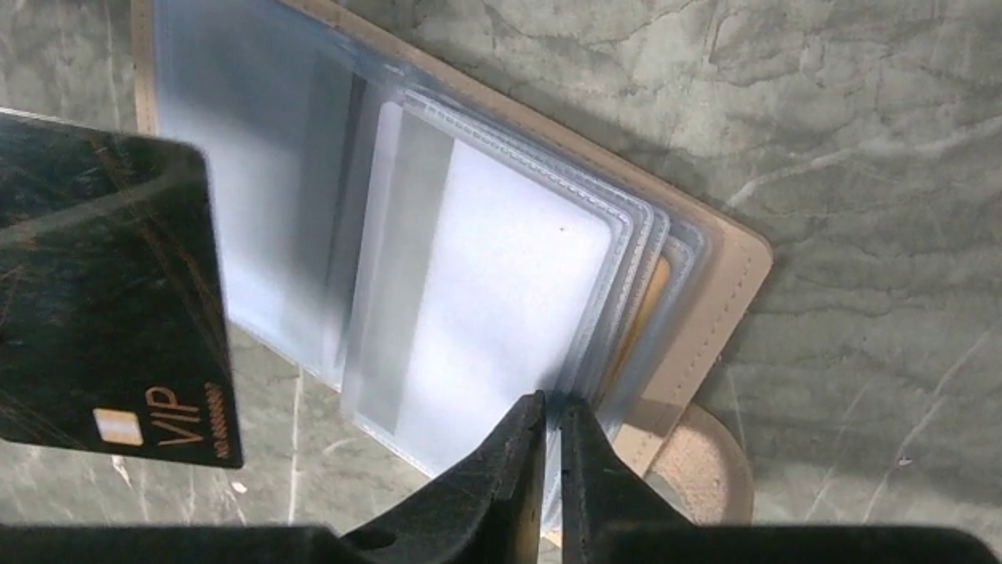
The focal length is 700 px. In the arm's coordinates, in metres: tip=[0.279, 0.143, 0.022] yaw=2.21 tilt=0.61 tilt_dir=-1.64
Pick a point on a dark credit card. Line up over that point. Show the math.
Dark credit card: pixel (47, 210)
Spot straight below the gripper: (583, 378)
Gap right in the image: about -0.071 m
Gap up in the image: about 0.049 m
Image right, in the arm's axes = (cos(yaw), sin(yaw)) = (cos(2.21), sin(2.21)) = (-0.597, 0.803)
Image up, in the arm's axes = (-sin(yaw), cos(yaw)) = (-0.803, -0.597)
Move = gap right * image right + gap up * image up = -0.071 * (-0.597, 0.803) + 0.049 * (-0.803, -0.597) = (0.003, -0.086) m
Goal = tip + move = (0.279, 0.143) + (0.003, -0.086) = (0.282, 0.057) m
Distance to move = sqrt(0.003^2 + (-0.086)^2) = 0.086 m
Lined up already (within 0.02 m)? 0.086 >= 0.02, so no
